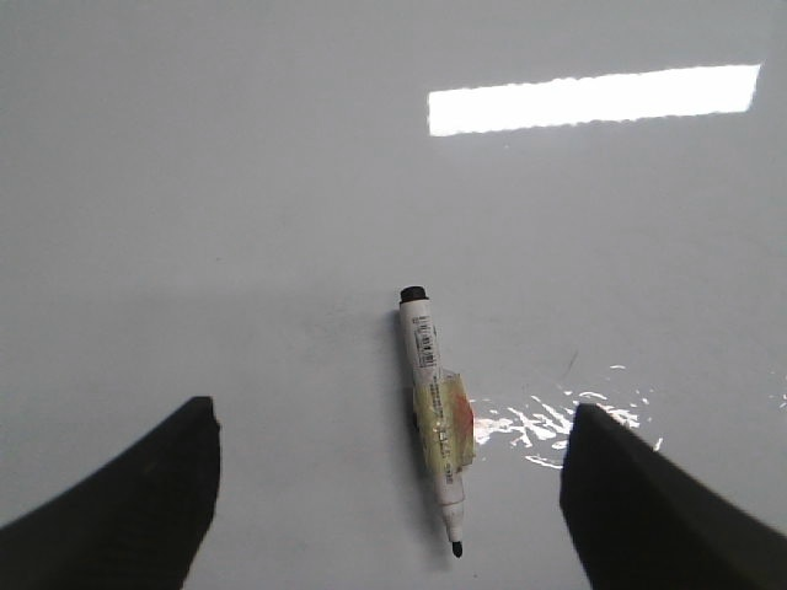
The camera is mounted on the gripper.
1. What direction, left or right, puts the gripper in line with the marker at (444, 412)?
It's right for the marker at (444, 412).
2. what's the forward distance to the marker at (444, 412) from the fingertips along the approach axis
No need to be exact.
The marker at (444, 412) is 16 centimetres ahead.
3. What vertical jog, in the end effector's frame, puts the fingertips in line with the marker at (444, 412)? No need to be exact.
Move the gripper 10 centimetres down.
